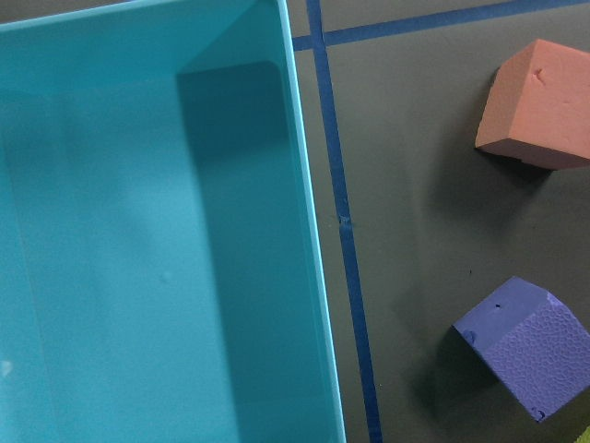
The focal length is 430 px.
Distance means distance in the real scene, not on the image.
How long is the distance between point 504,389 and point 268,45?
1.030 feet

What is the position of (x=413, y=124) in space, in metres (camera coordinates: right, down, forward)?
(0.088, -0.075, 0.321)

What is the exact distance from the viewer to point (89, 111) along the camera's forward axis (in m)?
0.329

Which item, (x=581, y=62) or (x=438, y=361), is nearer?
(x=581, y=62)

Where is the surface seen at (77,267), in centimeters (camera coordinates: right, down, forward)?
(-17.2, 3.4, 34.0)

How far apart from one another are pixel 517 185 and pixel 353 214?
0.408ft

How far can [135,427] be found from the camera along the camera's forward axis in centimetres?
34.9

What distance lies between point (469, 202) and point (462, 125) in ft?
0.189

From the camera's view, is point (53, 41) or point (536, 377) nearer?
point (53, 41)

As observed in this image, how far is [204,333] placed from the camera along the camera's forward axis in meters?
0.341

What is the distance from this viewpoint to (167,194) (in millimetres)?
332

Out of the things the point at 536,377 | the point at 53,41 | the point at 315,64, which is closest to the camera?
the point at 53,41

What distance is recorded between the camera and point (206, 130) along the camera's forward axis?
1.072 ft

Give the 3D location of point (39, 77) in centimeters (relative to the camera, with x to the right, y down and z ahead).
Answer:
(-17.7, -10.1, 29.4)

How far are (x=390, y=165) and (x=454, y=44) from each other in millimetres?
99

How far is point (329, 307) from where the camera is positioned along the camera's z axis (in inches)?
13.23

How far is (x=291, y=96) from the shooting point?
225mm

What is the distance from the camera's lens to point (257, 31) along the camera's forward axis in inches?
10.70

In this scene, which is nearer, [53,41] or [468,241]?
[53,41]

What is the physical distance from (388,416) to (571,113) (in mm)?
253

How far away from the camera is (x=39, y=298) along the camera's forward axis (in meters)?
0.343

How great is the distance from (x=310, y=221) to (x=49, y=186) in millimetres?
228

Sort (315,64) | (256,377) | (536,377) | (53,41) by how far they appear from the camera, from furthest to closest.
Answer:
(256,377), (315,64), (536,377), (53,41)
